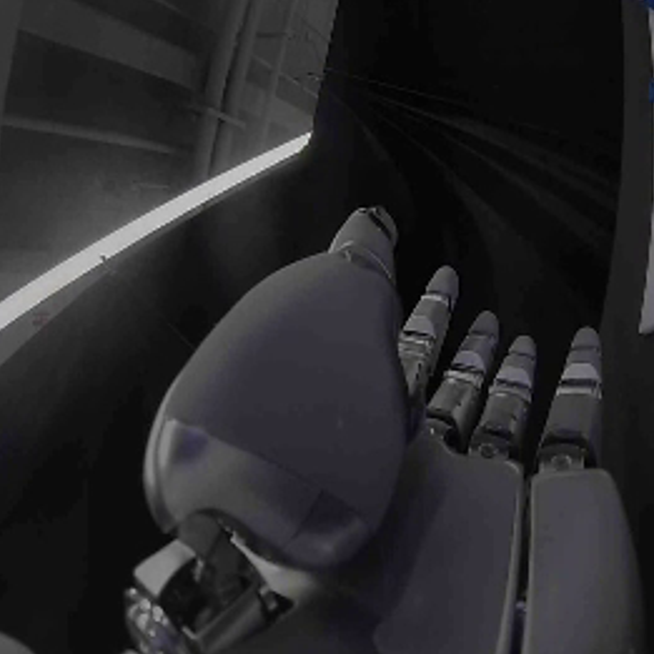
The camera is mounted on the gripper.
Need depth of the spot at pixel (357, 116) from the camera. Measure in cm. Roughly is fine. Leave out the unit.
119

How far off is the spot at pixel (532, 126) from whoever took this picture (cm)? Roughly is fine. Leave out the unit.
90

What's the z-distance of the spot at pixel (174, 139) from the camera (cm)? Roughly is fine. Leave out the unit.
217

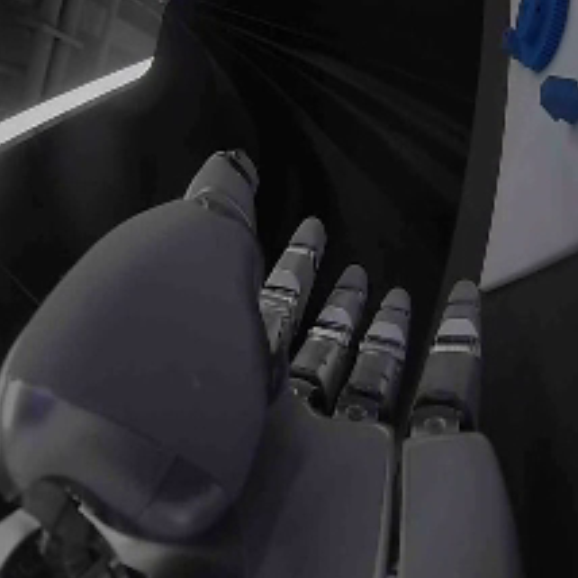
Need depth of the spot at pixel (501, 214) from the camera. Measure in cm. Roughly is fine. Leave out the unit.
20

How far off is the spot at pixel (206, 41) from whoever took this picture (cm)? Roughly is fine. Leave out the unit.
114

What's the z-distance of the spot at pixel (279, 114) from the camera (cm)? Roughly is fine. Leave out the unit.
103

